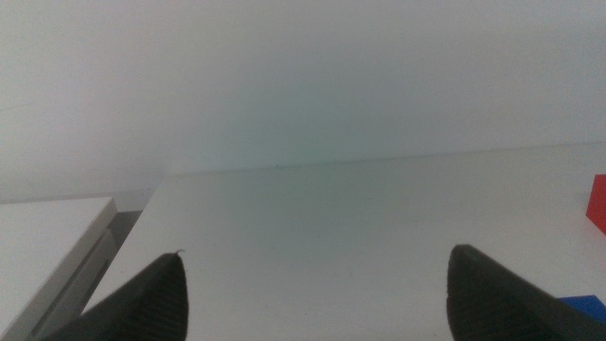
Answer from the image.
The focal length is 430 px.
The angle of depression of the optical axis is 25 deg.
